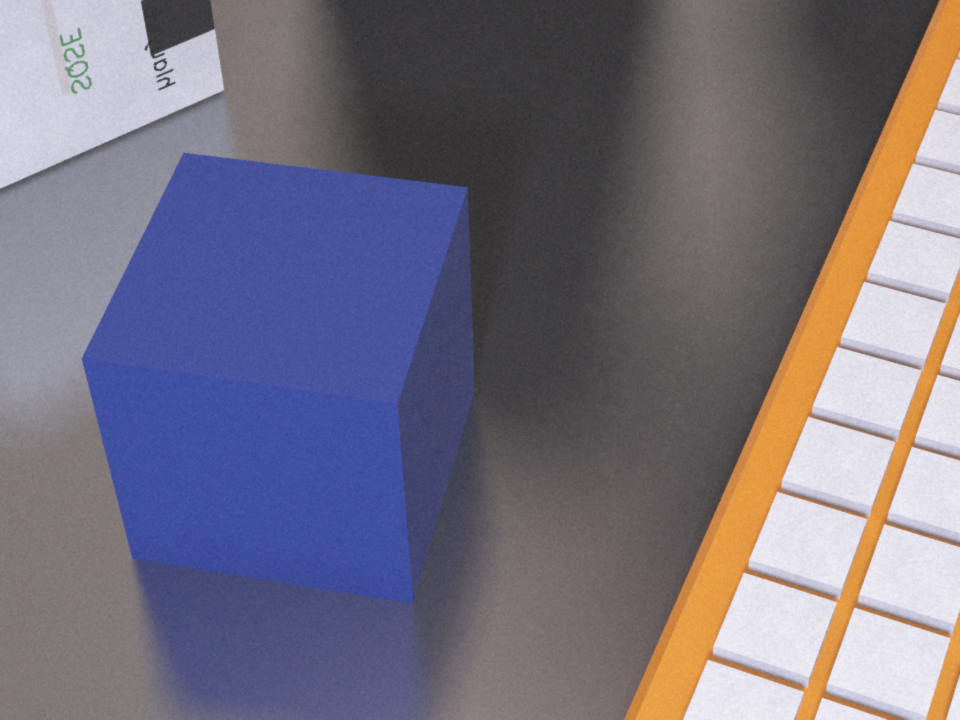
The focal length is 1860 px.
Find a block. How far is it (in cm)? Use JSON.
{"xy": [289, 374], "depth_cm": 29.8}
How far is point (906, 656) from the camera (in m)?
0.300
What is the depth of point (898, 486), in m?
0.325
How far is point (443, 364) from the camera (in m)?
0.328
